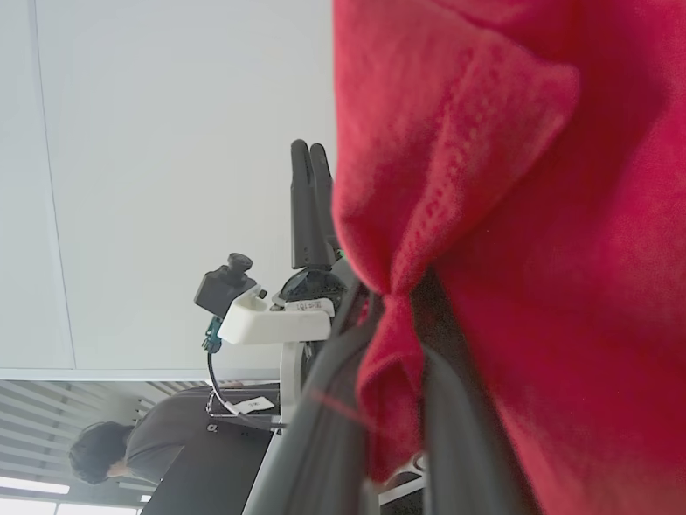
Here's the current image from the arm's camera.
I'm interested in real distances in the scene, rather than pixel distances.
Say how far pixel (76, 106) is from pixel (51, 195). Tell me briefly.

approx 22.9cm

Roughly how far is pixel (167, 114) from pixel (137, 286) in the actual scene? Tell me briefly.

Straight line: 43.8cm.

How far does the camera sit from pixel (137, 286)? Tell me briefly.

Looks like 115.8cm.

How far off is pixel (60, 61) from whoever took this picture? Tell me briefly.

103.5cm or so.

